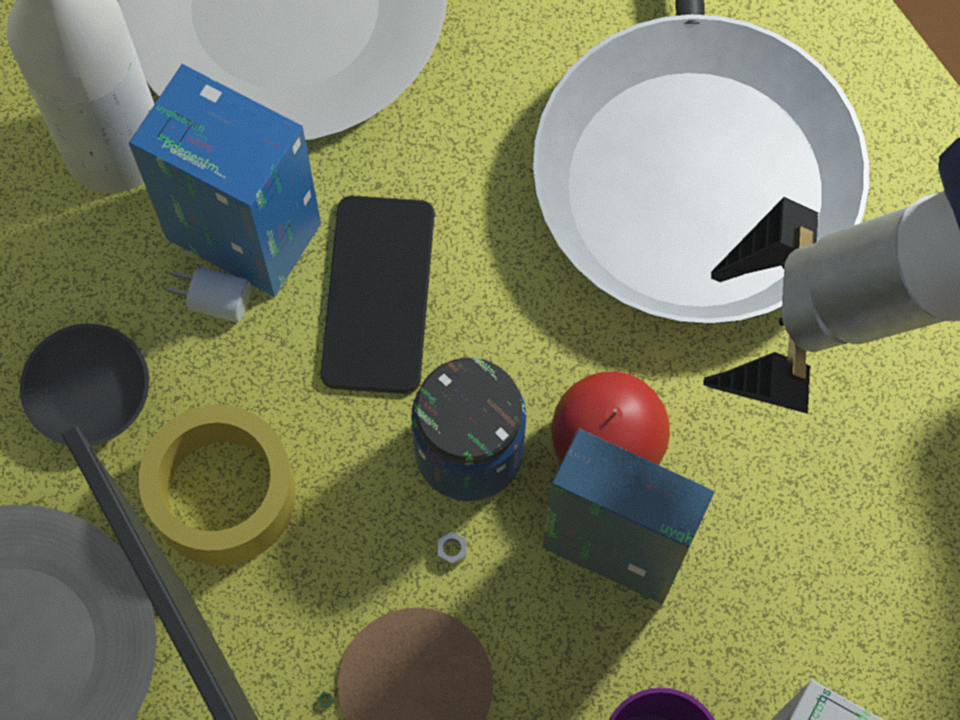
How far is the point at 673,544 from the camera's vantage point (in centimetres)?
119.8

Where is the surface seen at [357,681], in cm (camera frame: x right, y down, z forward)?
(-8.3, 21.8, 133.2)

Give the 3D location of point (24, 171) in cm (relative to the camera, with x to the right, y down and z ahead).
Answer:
(-33.6, -13.9, 145.4)

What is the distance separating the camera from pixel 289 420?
139.5 cm

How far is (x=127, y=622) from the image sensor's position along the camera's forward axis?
52.64 inches

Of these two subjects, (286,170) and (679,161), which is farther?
(679,161)

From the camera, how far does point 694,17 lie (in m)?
1.45

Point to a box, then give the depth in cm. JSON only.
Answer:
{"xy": [623, 515], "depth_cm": 119.5}

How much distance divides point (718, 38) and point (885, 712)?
0.50m

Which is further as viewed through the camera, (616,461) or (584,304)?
(584,304)

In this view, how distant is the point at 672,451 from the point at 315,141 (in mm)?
351

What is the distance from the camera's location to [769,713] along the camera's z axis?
52.39 inches

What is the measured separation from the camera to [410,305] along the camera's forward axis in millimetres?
1413

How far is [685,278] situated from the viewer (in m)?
1.43

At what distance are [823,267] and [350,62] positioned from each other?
523mm

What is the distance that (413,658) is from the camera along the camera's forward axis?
1.34 metres

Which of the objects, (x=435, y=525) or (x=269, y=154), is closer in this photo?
(x=269, y=154)

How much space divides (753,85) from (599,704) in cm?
47.6
